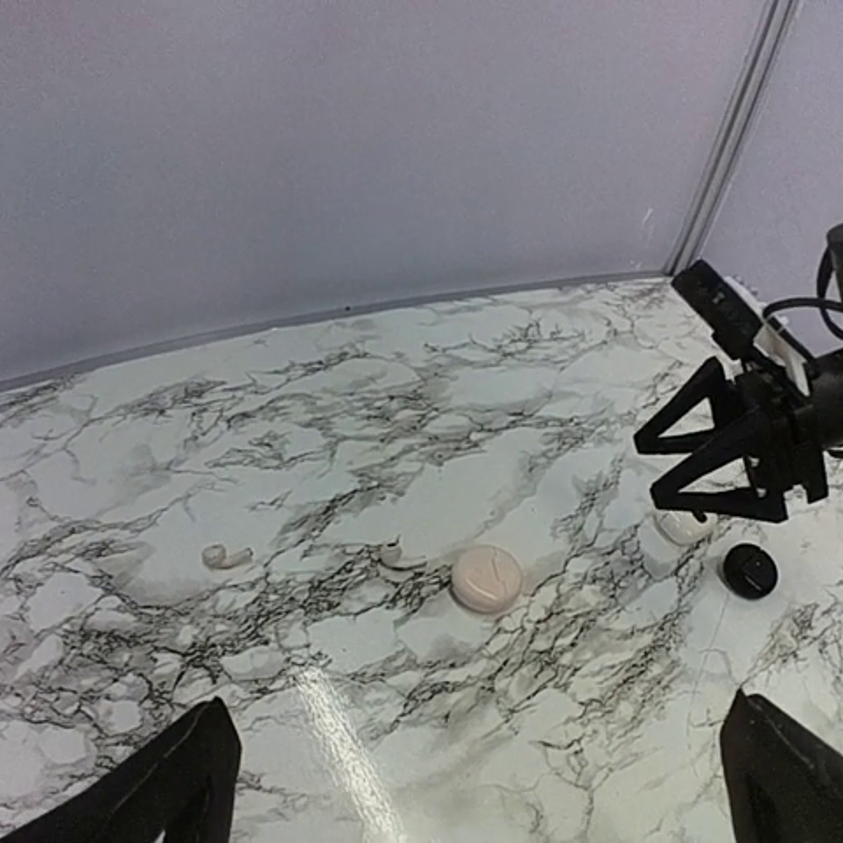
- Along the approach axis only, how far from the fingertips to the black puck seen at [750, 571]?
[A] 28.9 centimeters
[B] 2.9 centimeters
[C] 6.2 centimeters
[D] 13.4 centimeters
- [A]
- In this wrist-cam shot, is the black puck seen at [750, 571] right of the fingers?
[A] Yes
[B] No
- [A]
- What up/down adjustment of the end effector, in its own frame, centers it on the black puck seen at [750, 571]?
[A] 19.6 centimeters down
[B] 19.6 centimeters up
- [A]
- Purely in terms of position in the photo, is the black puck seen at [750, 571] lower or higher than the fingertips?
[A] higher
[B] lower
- [A]
